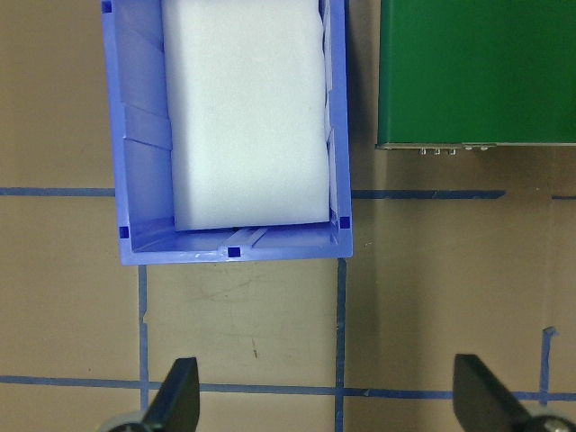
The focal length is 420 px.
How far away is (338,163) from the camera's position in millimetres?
348

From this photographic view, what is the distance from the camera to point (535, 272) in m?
0.477

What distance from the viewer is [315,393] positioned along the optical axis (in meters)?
0.506

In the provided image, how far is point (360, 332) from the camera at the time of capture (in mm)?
496

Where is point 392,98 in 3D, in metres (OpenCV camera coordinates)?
(0.099, -0.115, 0.406)

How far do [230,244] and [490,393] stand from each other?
0.276 metres

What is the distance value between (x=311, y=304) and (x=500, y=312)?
8.64 inches

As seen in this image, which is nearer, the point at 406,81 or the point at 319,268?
the point at 406,81

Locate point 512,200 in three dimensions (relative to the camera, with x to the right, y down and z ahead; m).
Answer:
(0.251, -0.018, 0.472)

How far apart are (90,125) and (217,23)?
19.7cm

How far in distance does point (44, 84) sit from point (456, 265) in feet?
1.754

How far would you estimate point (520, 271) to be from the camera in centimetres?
47.8

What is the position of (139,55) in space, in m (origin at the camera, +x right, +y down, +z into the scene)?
(-0.144, -0.153, 0.395)

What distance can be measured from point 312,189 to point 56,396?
0.422 metres

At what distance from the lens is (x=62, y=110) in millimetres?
501

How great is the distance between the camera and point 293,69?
0.445m

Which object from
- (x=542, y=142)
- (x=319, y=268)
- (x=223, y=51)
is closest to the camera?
(x=542, y=142)

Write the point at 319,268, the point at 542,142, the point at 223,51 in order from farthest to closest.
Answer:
the point at 319,268 → the point at 223,51 → the point at 542,142

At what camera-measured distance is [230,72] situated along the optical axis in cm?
44.8

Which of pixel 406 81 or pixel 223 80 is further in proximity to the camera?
pixel 223 80

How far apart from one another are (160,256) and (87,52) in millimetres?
293

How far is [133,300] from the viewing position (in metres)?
0.513
